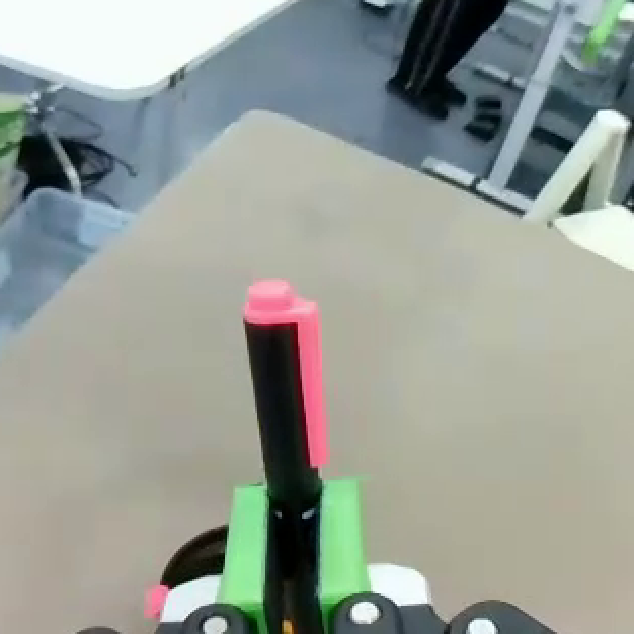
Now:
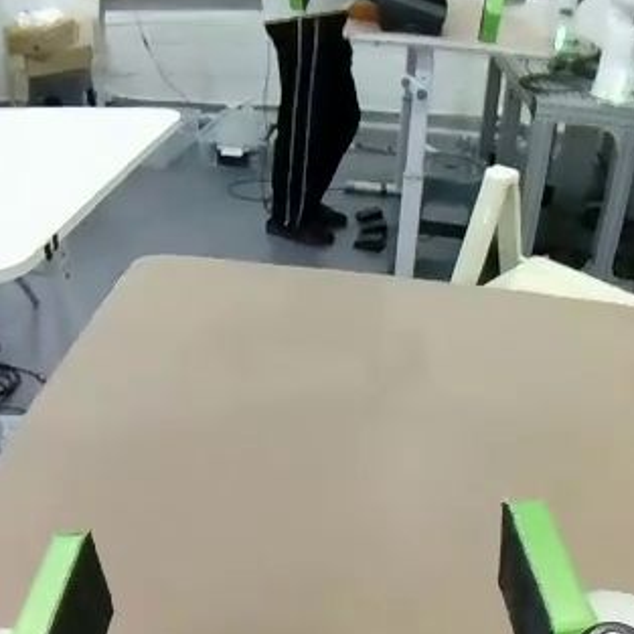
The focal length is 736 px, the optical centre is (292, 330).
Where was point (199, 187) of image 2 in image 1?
[335, 26]
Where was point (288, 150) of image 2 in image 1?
[427, 19]
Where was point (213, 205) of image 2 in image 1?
[341, 47]
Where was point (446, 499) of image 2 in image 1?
[442, 411]
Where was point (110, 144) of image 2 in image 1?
out of view
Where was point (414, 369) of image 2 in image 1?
[458, 289]
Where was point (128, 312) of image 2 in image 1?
[228, 162]
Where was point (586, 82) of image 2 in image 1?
out of view
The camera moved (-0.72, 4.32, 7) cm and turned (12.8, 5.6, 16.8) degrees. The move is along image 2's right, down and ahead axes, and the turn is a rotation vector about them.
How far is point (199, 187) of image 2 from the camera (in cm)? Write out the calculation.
In image 1: (335, 26)
Lens distortion: too large to triangulate
Estimated depth: about 331.9 cm
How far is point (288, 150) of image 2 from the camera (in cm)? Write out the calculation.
In image 1: (427, 19)
Lens distortion: too large to triangulate
Estimated depth: about 259.3 cm
